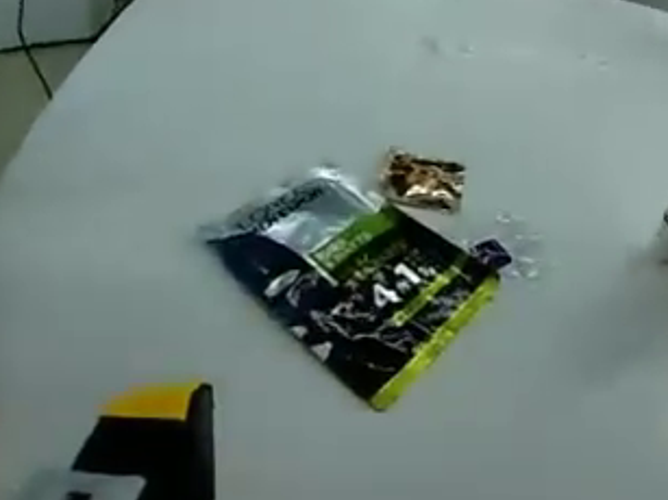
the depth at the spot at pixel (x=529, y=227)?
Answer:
approx. 0.312 m
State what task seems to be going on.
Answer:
picking up wrappers
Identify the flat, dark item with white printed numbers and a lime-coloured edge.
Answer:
a snack-style packet
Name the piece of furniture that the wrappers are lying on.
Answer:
a white table
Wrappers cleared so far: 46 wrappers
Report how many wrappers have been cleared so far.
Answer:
46 wrappers
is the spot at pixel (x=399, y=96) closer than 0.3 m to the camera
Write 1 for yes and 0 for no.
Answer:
0
